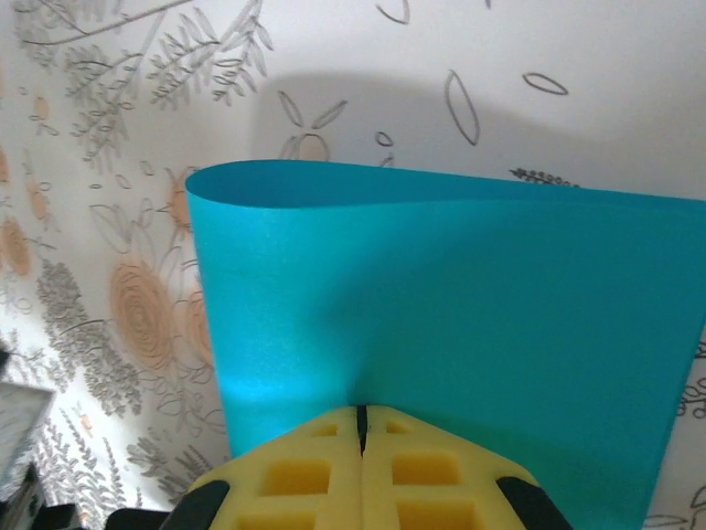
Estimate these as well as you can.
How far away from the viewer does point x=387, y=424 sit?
8.2 cm.
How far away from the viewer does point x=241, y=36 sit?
10.0 cm.
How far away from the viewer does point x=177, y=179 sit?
12.4 cm.
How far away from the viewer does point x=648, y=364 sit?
6.7 cm.
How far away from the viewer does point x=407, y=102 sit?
8.0 cm.
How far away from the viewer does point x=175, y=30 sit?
11.1 cm.
